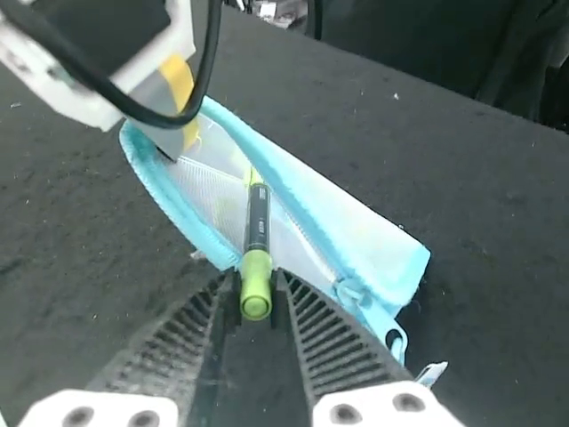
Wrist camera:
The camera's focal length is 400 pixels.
**distance from camera to the green-and-black pen at [256, 241], in millimetres?**
158 millimetres

**Quick one: depth of the point at [540, 318], in millimetres?**
264 millimetres

**What's the camera's distance to the point at [399, 394], in millimetres?**
79 millimetres

**Depth check: is the point at [110, 156] in front of the point at [230, 28] from the camera's point of view? Answer yes or no.**
yes

